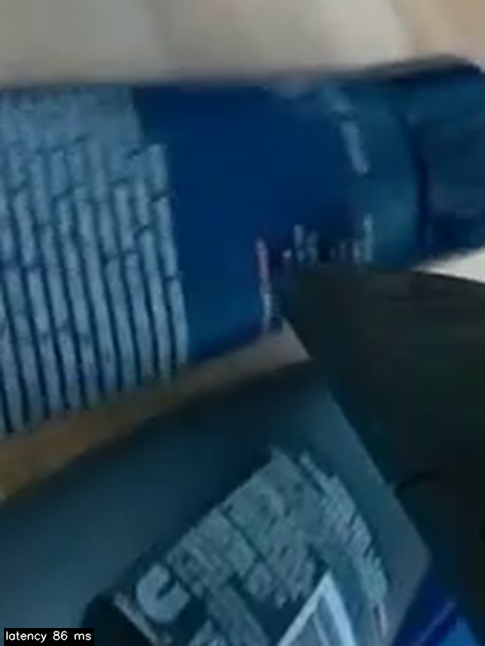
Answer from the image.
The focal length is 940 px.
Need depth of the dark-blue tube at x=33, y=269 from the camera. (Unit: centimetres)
10.0 cm
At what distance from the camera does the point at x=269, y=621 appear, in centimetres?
10.0 cm
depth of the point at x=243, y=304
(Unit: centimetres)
11.1 cm
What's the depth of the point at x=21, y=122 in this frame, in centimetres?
10.0 cm
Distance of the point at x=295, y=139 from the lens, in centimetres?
11.2 cm
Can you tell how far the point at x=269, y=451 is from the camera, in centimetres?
10.9 cm
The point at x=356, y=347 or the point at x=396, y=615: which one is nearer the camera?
the point at x=356, y=347
